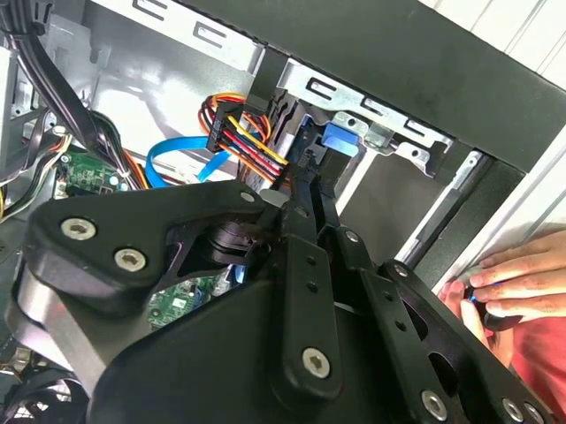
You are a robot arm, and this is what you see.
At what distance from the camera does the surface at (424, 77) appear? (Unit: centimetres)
13.7cm
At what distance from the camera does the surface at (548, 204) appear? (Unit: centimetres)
38.1cm
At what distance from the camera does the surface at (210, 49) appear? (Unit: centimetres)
13.1cm
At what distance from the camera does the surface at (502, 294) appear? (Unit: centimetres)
37.0cm
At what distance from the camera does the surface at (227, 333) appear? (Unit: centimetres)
6.9cm
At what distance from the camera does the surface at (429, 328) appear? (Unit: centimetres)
10.3cm
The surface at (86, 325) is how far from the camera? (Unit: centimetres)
6.4cm
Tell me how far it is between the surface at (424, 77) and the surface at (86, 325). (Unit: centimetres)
13.9cm
